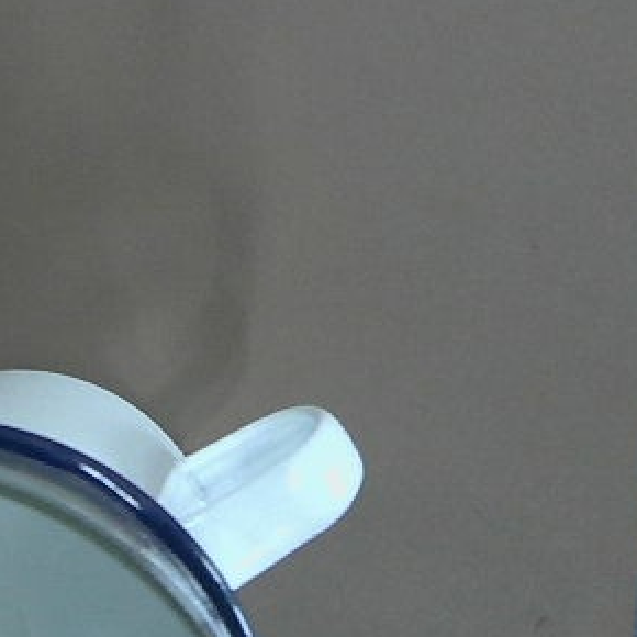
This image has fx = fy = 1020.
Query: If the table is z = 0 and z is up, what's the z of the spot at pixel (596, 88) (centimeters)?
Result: About 0.0 cm
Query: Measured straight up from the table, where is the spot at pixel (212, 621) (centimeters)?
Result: About 8.3 cm
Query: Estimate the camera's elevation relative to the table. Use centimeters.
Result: About 25.3 cm
